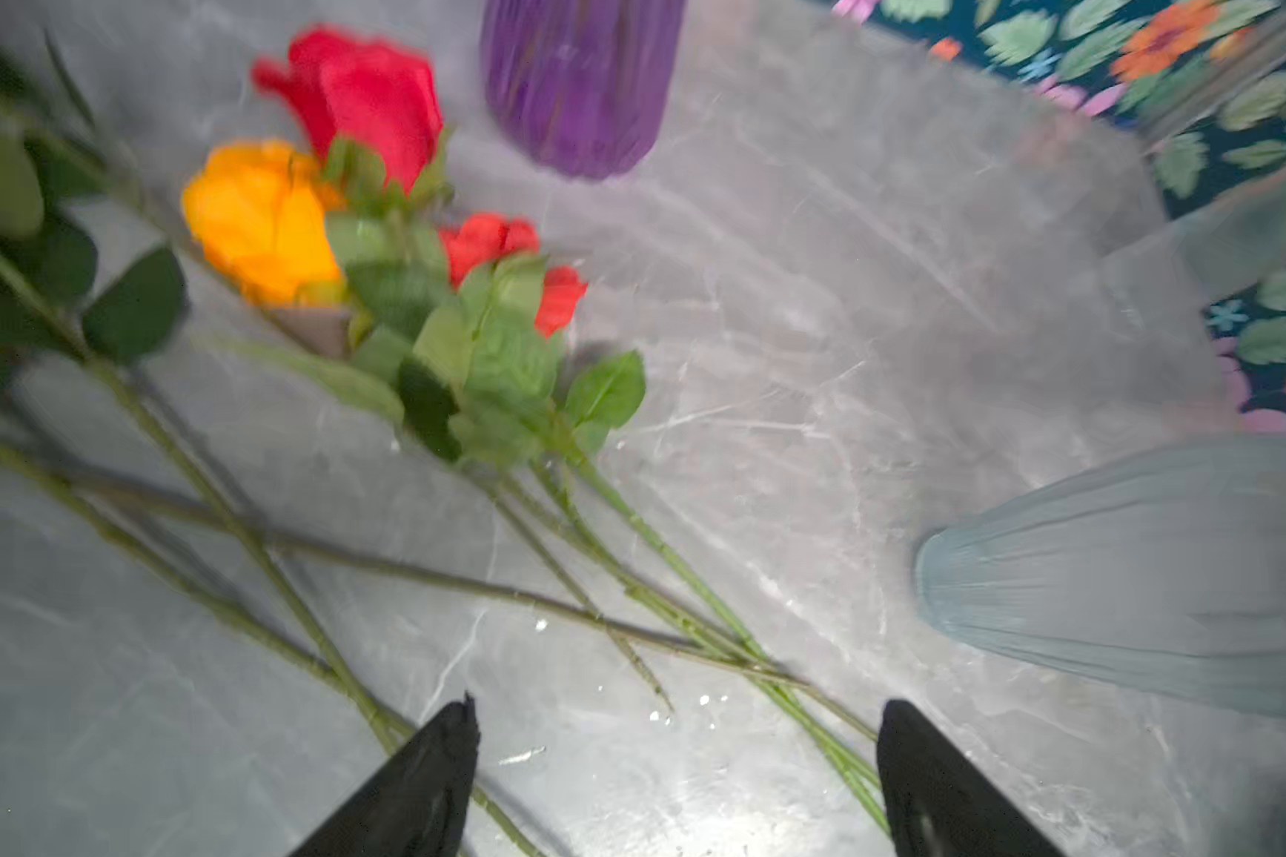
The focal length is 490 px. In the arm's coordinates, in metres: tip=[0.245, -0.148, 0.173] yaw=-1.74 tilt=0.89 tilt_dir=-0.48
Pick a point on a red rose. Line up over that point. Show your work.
Red rose: at (358, 88)
Going straight down, the gripper lands at: (556, 687)
Error right in the picture ≈ -0.101 m
Error up in the picture ≈ 0.193 m
Picture right, in the arm's axes = (cos(yaw), sin(yaw)) = (cos(-1.74), sin(-1.74)) = (-0.168, -0.986)
Picture up, in the arm's axes = (-sin(yaw), cos(yaw)) = (0.986, -0.168)
Move = error right × picture right + error up × picture up = -0.101 × (-0.168, -0.986) + 0.193 × (0.986, -0.168) = (0.207, 0.067) m
Goal = tip + move = (0.245, -0.148) + (0.207, 0.067) = (0.452, -0.081) m
Distance to move = √(0.207² + 0.067²) = 0.218 m
Lined up already (within 0.02 m)? 0.218 ≥ 0.02, so no
